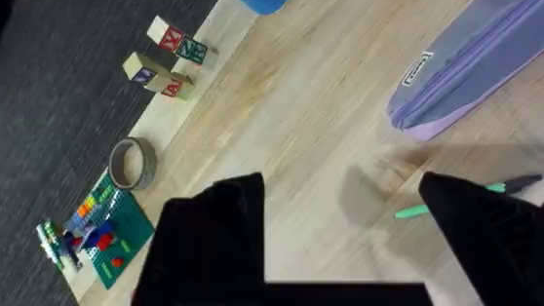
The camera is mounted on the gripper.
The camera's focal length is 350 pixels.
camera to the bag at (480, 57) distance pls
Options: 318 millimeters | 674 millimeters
318 millimeters
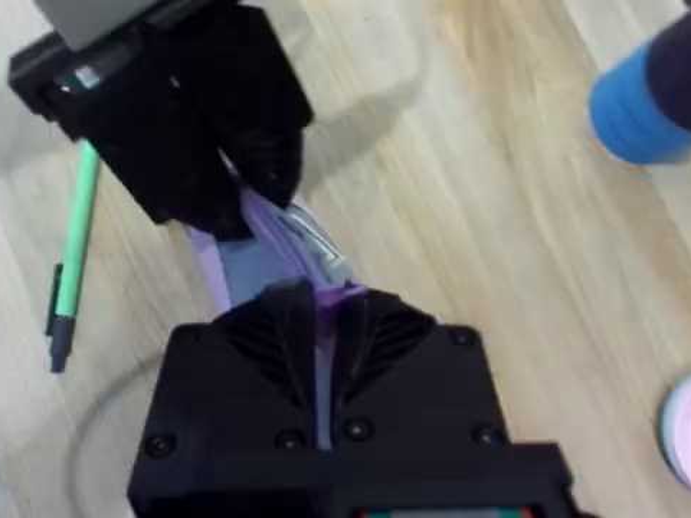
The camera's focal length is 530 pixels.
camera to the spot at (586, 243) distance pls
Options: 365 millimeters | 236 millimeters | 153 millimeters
365 millimeters
